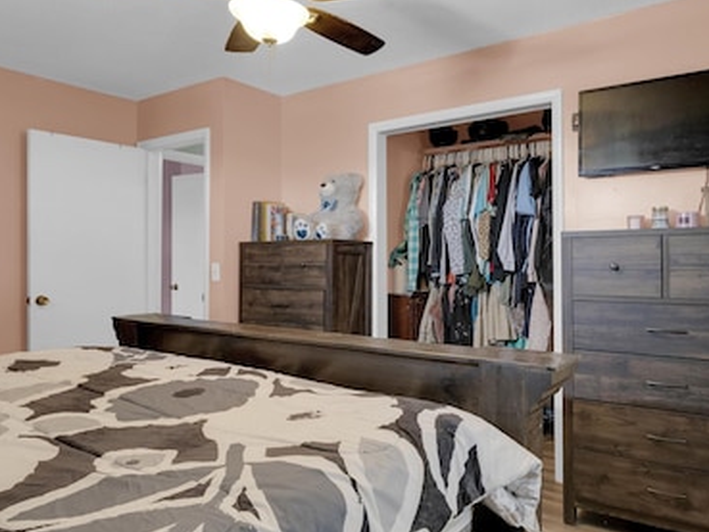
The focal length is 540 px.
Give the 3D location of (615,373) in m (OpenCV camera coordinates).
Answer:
(1.10, 0.45, 2.11)

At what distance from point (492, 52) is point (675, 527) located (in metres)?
2.47

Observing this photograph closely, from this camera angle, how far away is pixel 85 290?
3.83 meters

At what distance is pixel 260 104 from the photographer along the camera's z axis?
385 cm

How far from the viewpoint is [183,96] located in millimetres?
3892

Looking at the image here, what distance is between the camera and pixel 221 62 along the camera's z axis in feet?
11.1

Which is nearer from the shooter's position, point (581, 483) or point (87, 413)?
point (87, 413)

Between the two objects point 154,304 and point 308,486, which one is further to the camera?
point 154,304

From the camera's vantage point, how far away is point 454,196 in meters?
3.62

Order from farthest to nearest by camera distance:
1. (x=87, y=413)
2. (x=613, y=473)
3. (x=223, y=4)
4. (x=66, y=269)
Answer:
(x=66, y=269) → (x=223, y=4) → (x=613, y=473) → (x=87, y=413)

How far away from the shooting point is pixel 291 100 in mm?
3926

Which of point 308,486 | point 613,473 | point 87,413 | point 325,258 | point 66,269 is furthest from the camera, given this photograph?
point 66,269

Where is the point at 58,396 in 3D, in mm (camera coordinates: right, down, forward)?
(-727, 329, 1453)

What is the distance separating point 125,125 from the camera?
421cm

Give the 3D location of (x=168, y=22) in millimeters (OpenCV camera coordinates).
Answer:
(-911, -1225, 2851)

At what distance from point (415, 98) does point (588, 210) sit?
128 cm

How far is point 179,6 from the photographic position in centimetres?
268

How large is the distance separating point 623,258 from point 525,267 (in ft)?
3.75

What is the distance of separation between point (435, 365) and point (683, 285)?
4.00 feet

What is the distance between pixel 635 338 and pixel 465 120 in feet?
5.28

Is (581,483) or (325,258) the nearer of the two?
(581,483)

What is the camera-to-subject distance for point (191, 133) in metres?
3.81

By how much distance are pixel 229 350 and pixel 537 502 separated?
3.85ft
